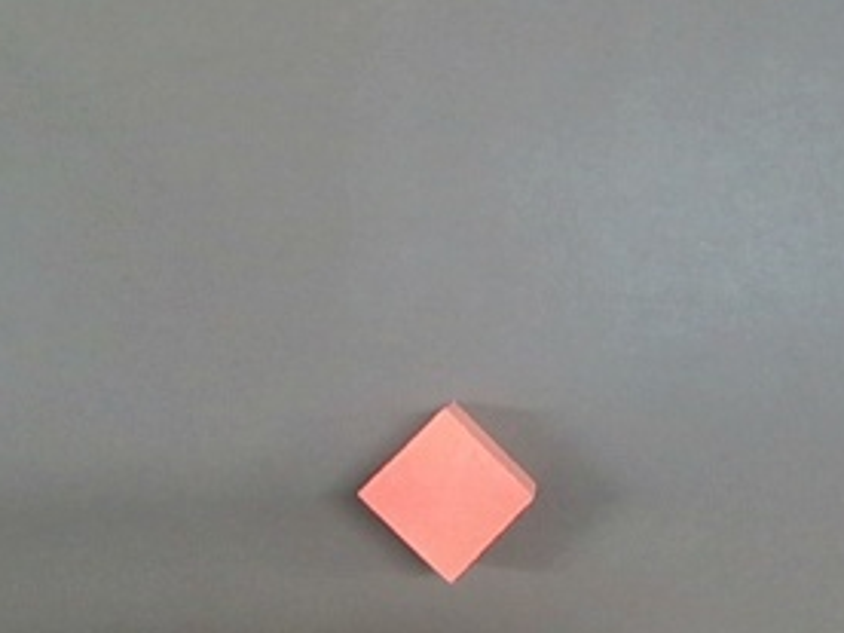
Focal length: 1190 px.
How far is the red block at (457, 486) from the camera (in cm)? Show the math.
Real size ~ 6.3 cm
Endpoints: (405, 539), (496, 448)
Size in the image = sqrt((496 - 405)**2 + (539 - 448)**2) = 129 px
Depth = focal length * real size / size in the image = 1190 * 6.3 / 129 = 58.1 cm
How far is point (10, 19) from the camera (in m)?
0.588
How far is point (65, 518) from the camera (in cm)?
62.3
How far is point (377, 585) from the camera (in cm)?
63.1
